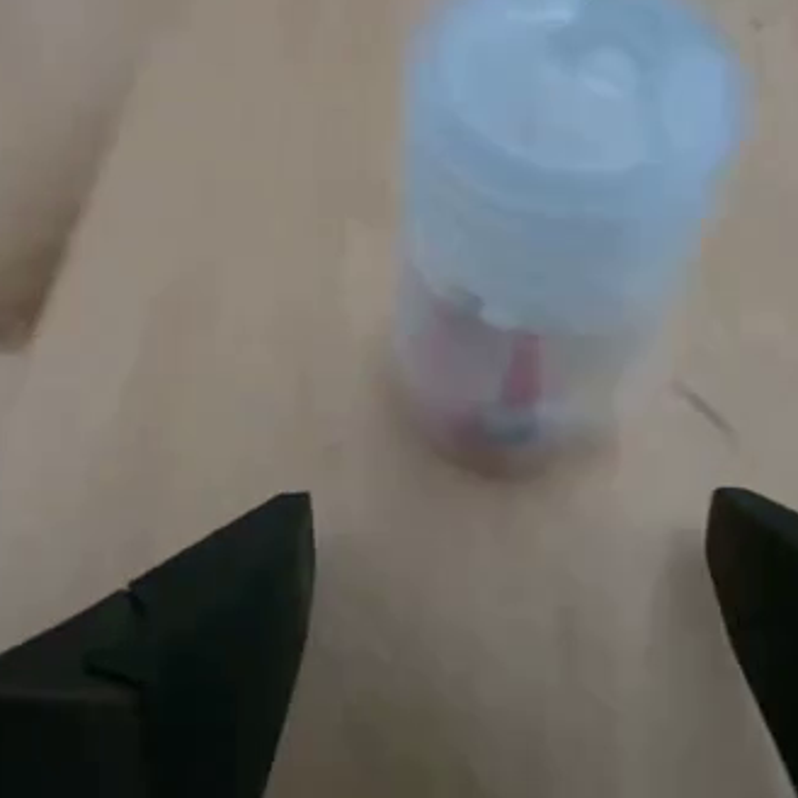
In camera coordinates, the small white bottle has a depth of 2.5 inches.
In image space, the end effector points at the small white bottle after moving up.
